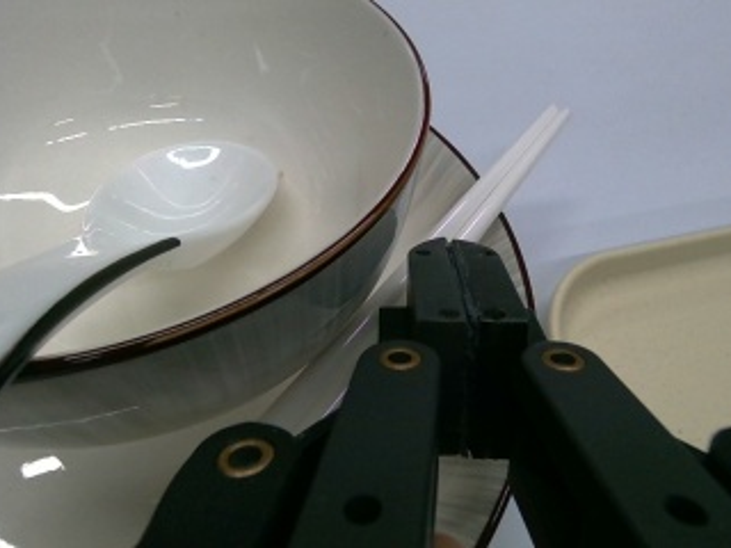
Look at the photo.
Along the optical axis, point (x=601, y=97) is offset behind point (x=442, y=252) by 12 centimetres.
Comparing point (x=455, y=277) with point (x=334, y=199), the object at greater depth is point (x=334, y=199).
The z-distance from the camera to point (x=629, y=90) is 23 centimetres.
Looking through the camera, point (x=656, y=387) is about 13 centimetres away.
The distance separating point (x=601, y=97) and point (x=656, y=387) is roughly 15 centimetres.
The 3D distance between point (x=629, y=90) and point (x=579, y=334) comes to 15 centimetres.
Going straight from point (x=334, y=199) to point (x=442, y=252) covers 6 centimetres.
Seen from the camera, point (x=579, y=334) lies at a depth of 14 centimetres.
